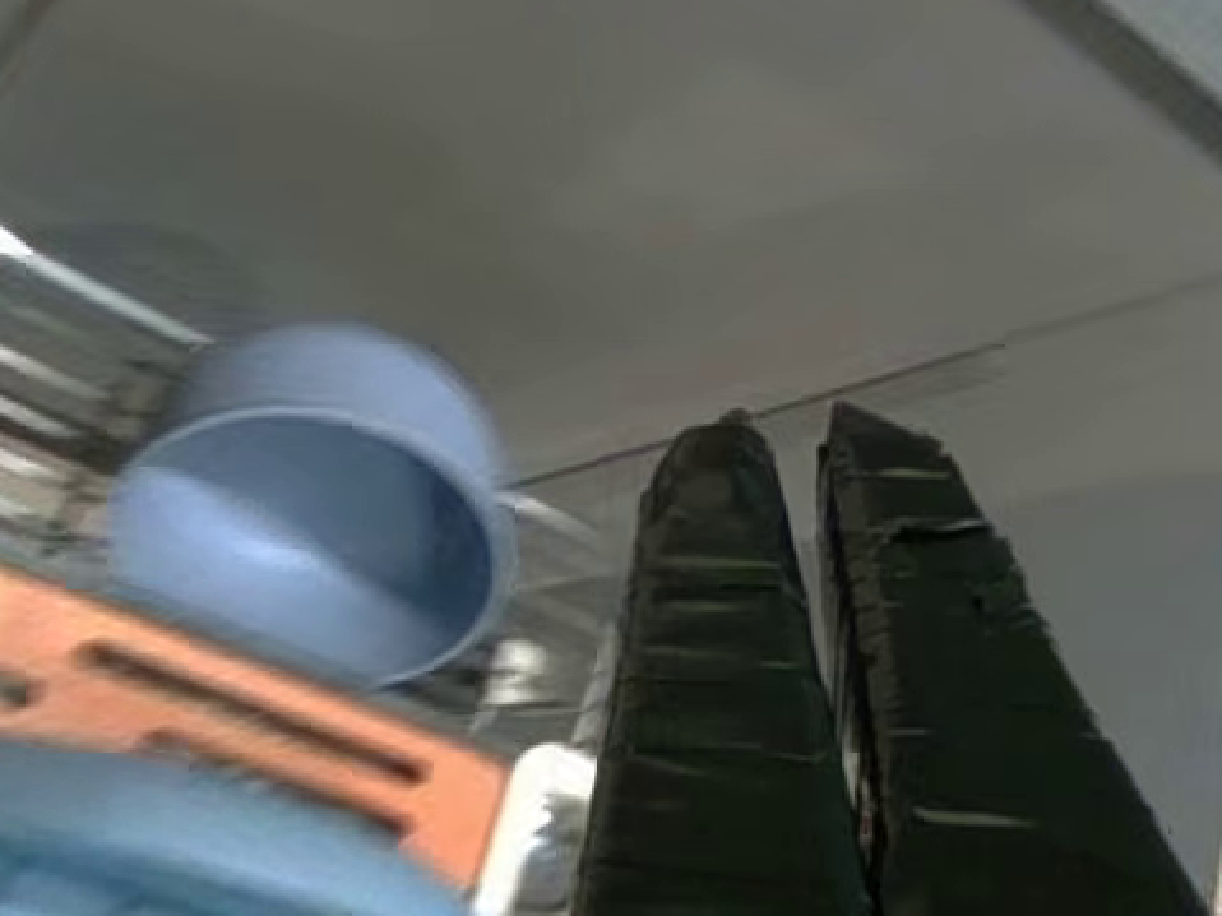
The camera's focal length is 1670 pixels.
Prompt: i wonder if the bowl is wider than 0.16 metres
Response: no

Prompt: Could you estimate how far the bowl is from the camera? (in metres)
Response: 0.474 metres

